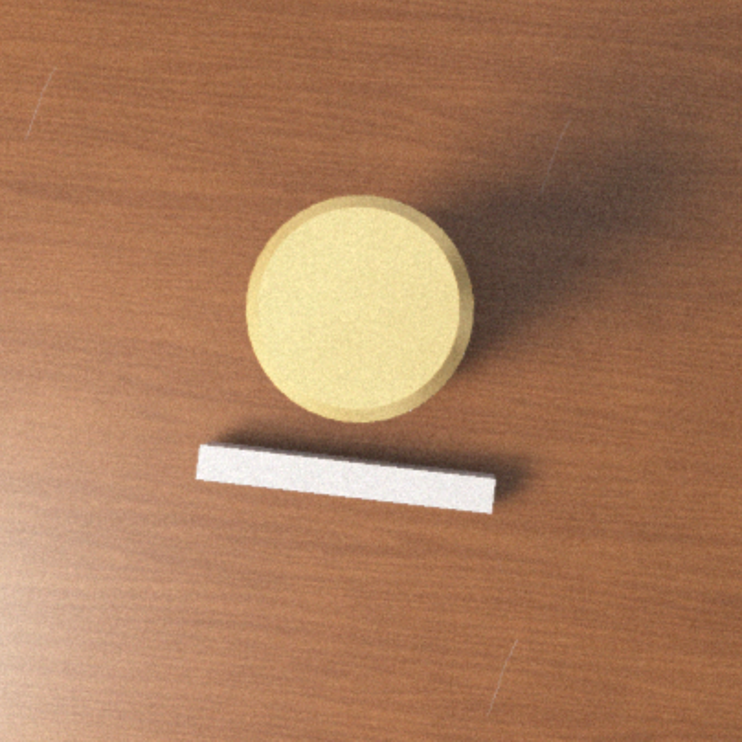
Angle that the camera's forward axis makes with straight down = 5°
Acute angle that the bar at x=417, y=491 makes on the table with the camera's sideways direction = 7°
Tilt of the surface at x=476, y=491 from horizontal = 0°
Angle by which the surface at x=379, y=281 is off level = 0°
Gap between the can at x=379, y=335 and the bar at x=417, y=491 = 0.022 m
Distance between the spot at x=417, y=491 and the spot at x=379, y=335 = 0.120 m
